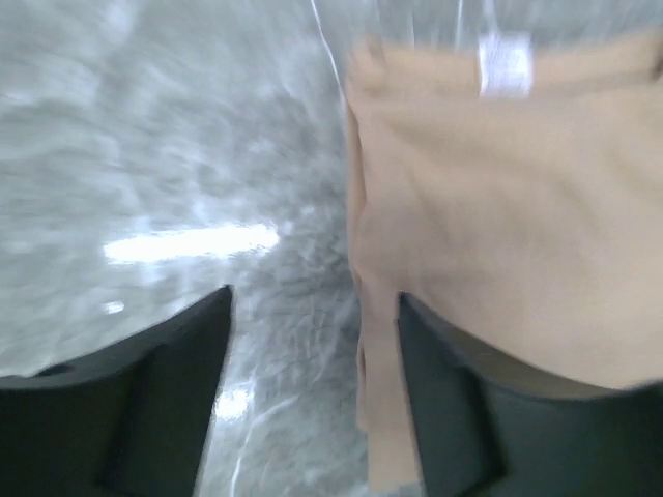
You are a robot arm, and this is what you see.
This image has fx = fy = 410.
Is the right half of the image free of the small white label seen at (505, 54)?
Answer: no
Suppose the arm on whichever side of the frame is closer handles the tan cloth seen at (510, 211). Is that the left-side arm?
Answer: no
